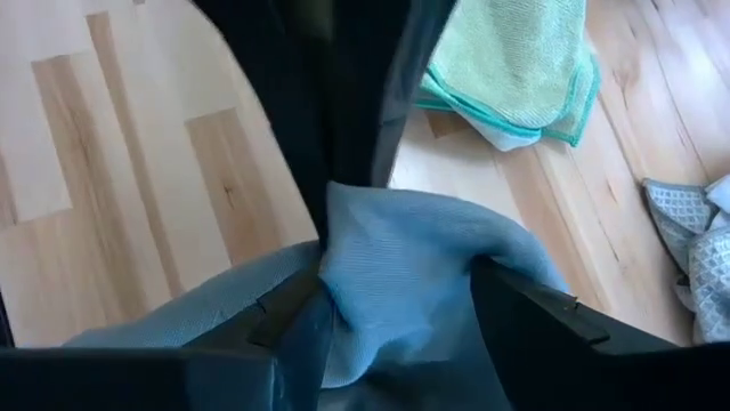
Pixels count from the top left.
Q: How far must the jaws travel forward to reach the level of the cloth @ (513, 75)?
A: 0.195 m
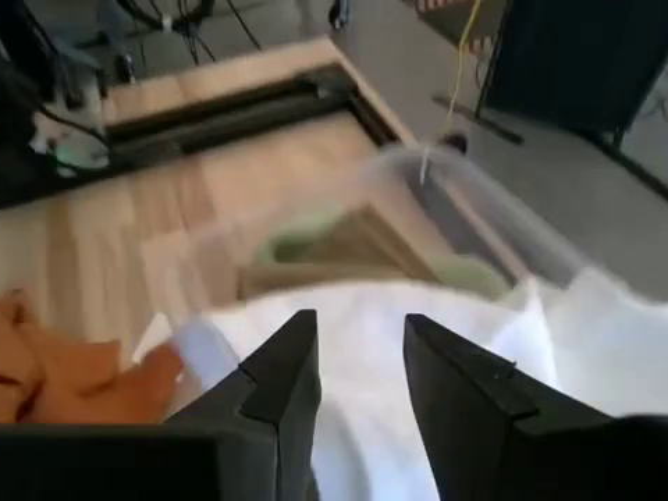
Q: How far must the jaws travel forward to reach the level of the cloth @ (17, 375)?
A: 0.133 m
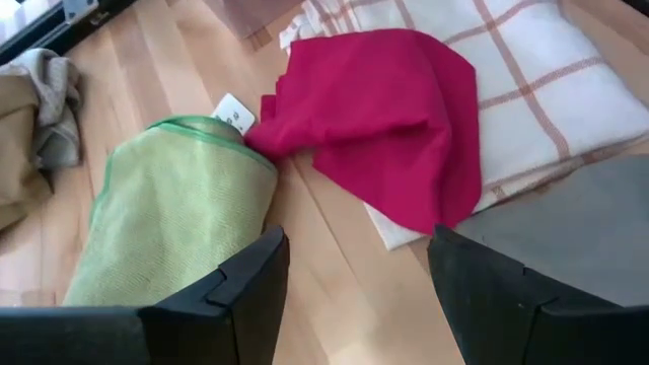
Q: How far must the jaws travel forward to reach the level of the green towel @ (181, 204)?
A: 0.138 m
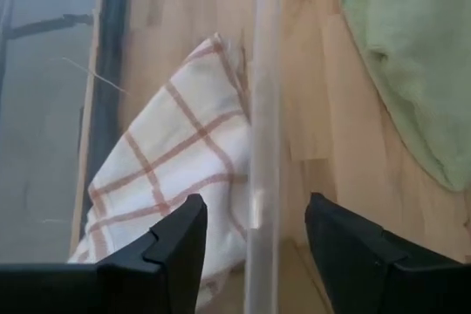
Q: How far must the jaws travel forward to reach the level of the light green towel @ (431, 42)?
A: 0.133 m
